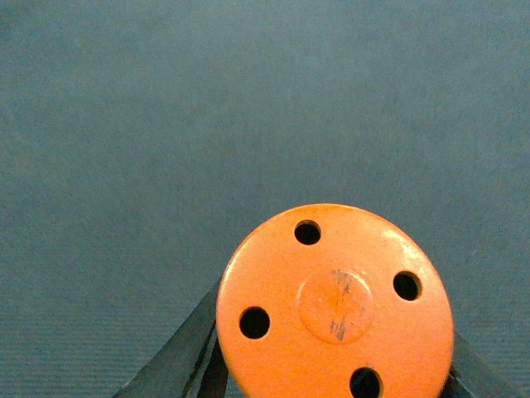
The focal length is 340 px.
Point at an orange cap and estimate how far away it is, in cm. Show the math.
Pixel: (336, 303)
Endpoints: (218, 300), (447, 300)
Size in the image = 447 - 218 = 229 px
True size ≈ 4.7 cm
Distance = focal length × true size / size in the image = 340 × 4.7 / 229 = 7.0 cm
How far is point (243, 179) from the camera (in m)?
0.269
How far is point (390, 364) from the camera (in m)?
0.064
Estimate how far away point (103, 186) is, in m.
0.269
